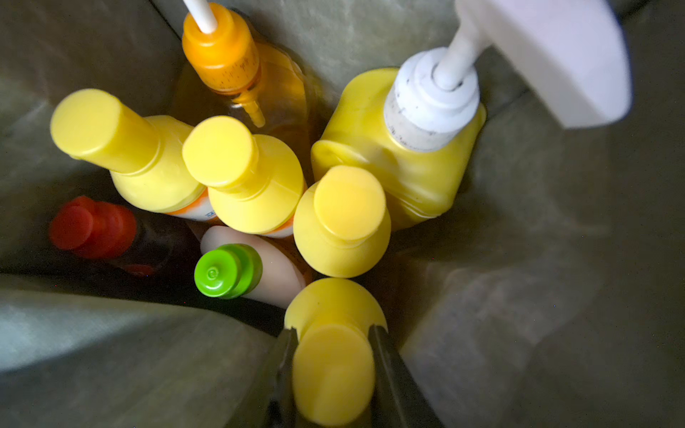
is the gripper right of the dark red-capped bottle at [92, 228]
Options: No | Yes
Yes
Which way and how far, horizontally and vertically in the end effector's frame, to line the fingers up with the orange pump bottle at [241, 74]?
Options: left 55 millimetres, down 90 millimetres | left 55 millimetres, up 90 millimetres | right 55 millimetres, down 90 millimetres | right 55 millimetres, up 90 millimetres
left 55 millimetres, up 90 millimetres
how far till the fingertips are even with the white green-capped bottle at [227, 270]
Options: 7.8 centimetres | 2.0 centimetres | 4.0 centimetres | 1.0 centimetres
4.0 centimetres
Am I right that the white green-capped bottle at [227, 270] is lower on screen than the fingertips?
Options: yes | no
no
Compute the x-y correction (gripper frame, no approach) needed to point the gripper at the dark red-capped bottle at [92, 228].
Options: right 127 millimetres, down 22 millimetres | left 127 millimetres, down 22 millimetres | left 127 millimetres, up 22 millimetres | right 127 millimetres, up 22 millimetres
left 127 millimetres, up 22 millimetres
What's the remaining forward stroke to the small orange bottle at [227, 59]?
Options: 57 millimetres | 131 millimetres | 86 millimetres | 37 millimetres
86 millimetres
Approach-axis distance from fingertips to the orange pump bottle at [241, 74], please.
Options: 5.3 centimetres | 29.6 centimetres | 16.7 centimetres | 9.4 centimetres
9.4 centimetres
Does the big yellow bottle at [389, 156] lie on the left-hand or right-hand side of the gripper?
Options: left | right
right
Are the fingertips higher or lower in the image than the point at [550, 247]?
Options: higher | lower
lower
